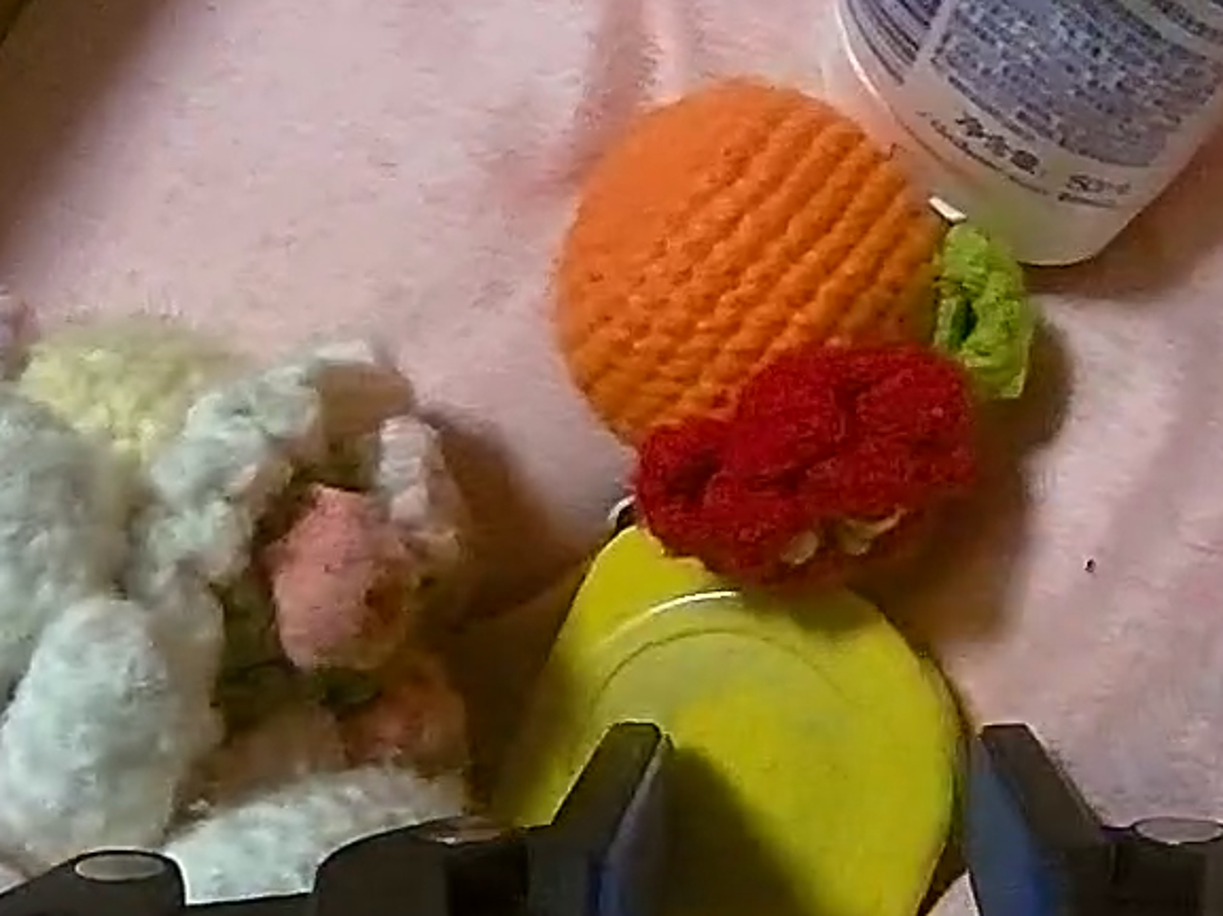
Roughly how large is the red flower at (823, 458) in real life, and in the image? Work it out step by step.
Physical size ≈ 3.3 cm
Edge pixels: (674, 550), (963, 373)
Size in the image = √((963 - 674)² + (550 - 373)²) = 339 px
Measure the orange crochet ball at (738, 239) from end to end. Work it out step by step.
Physical size ≈ 3.9 cm
Edge pixels: (555, 311), (903, 176)
Size in the image = √((903 - 555)² + (311 - 176)²) = 373 px
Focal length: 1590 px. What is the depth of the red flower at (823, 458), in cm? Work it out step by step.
Depth = focal length · physical size / size in the image = 1590 · 3.3 / 339 = 15.5 cm
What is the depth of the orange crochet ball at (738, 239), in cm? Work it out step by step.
Depth = focal length · physical size / size in the image = 1590 · 3.9 / 373 = 16.6 cm
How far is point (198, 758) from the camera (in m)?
0.125
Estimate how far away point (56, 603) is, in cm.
12.1
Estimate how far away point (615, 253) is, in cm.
16.4
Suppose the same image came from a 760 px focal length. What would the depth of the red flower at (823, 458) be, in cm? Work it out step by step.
Depth = focal length · physical size / size in the image = 760 · 3.3 / 339 = 7.4 cm
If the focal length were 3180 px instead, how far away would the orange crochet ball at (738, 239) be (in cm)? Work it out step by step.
Depth = focal length · physical size / size in the image = 3180 · 3.9 / 373 = 33.2 cm
